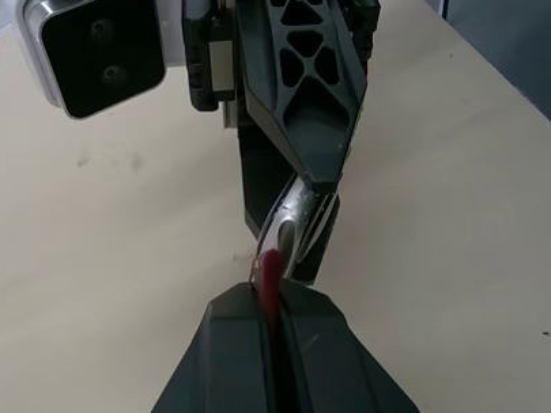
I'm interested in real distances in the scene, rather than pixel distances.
**The point at x=23, y=381 from the point at x=468, y=148, distance?**
255 millimeters

**depth of the point at x=286, y=125**
119 millimeters

**Give me the range from the camera to the point at x=465, y=199.**
246 millimeters

**Report the depth value at the point at x=246, y=356.**
69 millimeters

**Which one is more in the foreground, the point at x=483, y=250 or the point at x=468, y=148?**
The point at x=483, y=250

**I want to know how far the point at x=23, y=381 is from the camera.**
269 millimeters

**Does the point at x=340, y=148 lie beyond 200 millimeters of the camera?**
No

